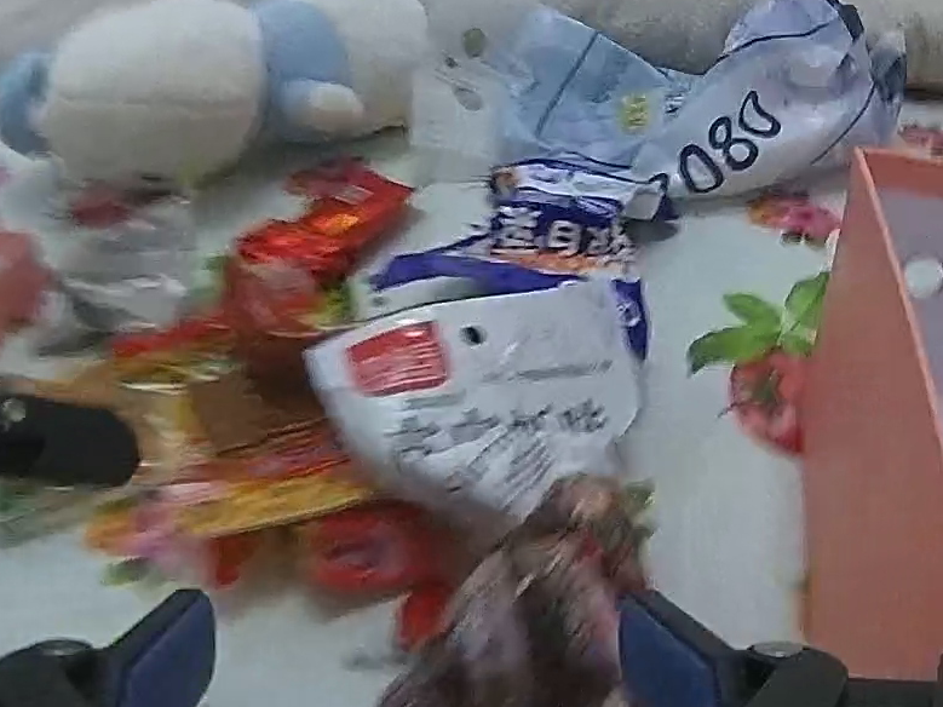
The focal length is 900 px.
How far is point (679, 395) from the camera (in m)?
0.366
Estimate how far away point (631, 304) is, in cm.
35.1
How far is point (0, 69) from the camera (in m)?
0.645
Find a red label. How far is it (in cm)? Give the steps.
Position in the image: (392, 361)
Opposite edges: (350, 373), (444, 350)
Size in the image = √((444 − 350)² + (373 − 350)²) = 97 px
Physical size ≈ 3.4 cm
Depth = focal length × physical size / size in the image = 900 × 3.4 / 97 = 31.5 cm
